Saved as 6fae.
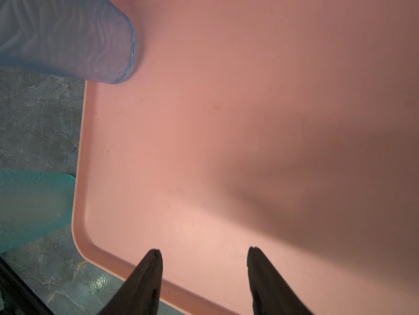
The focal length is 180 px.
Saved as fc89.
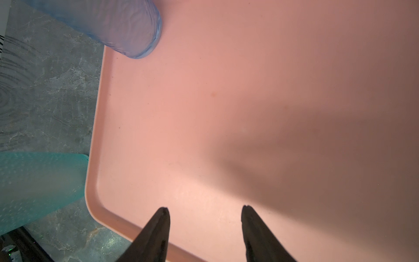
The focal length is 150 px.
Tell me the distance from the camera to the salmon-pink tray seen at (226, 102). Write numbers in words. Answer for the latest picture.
fourteen centimetres
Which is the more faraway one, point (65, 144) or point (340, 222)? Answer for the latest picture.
point (65, 144)
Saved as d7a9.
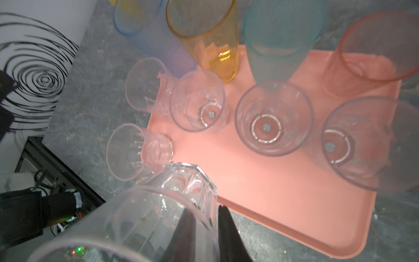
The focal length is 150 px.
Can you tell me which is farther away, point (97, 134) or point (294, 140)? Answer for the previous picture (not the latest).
point (97, 134)
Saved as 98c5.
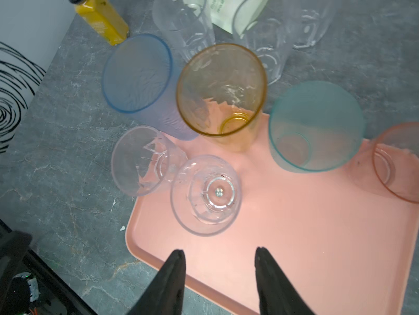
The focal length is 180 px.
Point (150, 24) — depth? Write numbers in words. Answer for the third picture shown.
eighteen centimetres
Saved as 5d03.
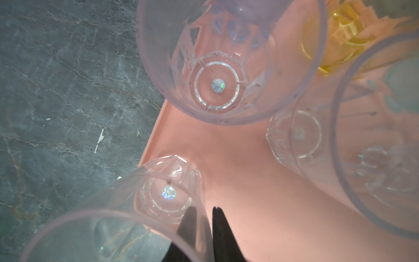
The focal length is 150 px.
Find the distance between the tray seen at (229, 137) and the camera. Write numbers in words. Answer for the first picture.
fifteen centimetres
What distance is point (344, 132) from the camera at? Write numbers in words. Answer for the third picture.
twenty-two centimetres
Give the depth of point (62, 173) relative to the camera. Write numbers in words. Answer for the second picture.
eighteen centimetres
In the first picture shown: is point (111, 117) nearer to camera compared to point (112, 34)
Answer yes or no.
no
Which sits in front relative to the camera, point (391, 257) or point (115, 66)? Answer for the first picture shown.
point (391, 257)
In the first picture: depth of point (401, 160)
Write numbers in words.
eleven centimetres
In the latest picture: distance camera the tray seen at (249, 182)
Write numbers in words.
sixteen centimetres
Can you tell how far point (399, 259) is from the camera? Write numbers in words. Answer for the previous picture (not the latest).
twenty-one centimetres
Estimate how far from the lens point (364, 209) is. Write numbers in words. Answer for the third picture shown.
nineteen centimetres
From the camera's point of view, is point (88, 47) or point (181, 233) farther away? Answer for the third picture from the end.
point (88, 47)
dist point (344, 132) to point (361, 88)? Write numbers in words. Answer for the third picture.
seven centimetres
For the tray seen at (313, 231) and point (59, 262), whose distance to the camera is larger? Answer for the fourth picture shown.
point (59, 262)
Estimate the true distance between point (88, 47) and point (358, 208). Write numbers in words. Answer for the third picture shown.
seventy centimetres
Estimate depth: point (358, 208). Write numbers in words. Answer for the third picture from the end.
twenty centimetres
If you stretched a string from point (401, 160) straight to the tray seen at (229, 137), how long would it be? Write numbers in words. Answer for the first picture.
eleven centimetres
